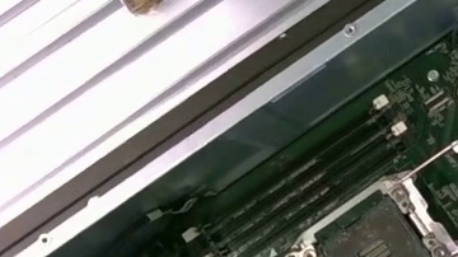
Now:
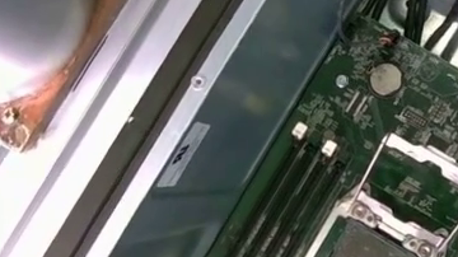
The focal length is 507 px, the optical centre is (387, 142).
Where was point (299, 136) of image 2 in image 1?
[378, 107]
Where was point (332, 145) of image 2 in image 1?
[403, 127]
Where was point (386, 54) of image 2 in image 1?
out of view
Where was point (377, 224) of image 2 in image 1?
[408, 212]
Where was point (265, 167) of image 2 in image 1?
[334, 119]
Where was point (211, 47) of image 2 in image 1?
[373, 7]
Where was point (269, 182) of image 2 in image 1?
[332, 134]
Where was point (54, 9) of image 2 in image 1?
out of view
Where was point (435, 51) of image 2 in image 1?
out of view
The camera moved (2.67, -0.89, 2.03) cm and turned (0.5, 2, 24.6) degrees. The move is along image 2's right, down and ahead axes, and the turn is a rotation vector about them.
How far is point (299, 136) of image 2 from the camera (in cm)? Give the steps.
In image 1: (378, 107)
Lens distortion: small
Corrected for the turn = (378, 107) rotated by (-0.5, -2, -24.6) degrees = (348, 122)
Shift in x = 348 - 299 = 49 px
Pixels from centre = 348 - 387 = -39 px
Depth = (focal length × move right - pixels from centre × move ahead) / shift = (507 × 2.67 - (-39) × 2.03) / 49 = (1353.69 - (-79.17)) / 49 = 1432.86 / 49 = 29.2 cm
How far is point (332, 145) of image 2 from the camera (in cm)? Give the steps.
In image 1: (403, 127)
Lens distortion: small
Corrected for the turn = (403, 127) rotated by (-0.5, -2, -24.6) degrees = (379, 130)
Shift in x = 379 - 332 = 47 px
Pixels from centre = 379 - 387 = -8 px
Depth = (focal length × move right - pixels from centre × move ahead) / shift = (507 × 2.67 - (-8) × 2.03) / 47 = (1353.69 - (-16.24)) / 47 = 1369.93 / 47 = 29.1 cm
